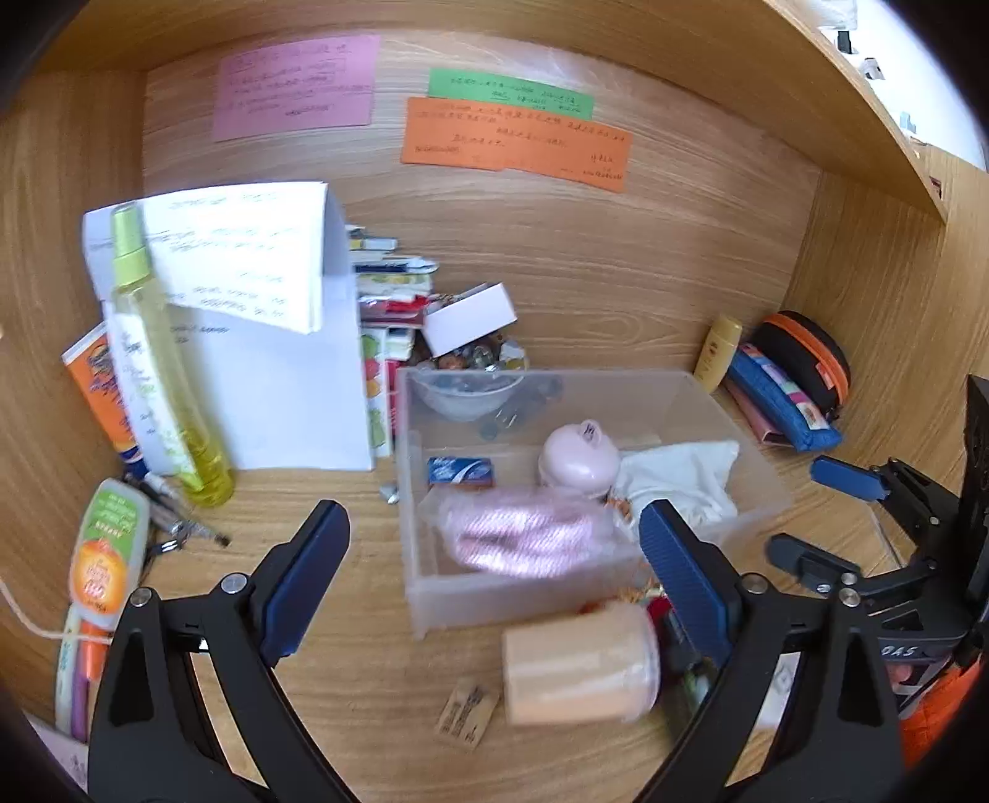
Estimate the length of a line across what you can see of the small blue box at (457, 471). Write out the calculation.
Real size: about 4.8 cm
Edge pixels: (427, 471), (492, 472)
Apparent size = sqrt((492 - 427)^2 + (472 - 471)^2) = 65 px
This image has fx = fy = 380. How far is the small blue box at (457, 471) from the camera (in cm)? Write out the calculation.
Distance = focal length * real size / apparent size = 380 * 4.8 / 65 = 28.1 cm
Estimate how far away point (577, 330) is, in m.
0.40
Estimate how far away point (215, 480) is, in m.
0.22
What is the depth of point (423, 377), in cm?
26.7
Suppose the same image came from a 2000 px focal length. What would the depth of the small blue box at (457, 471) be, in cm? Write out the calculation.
Distance = focal length * real size / apparent size = 2000 * 4.8 / 65 = 147.7 cm
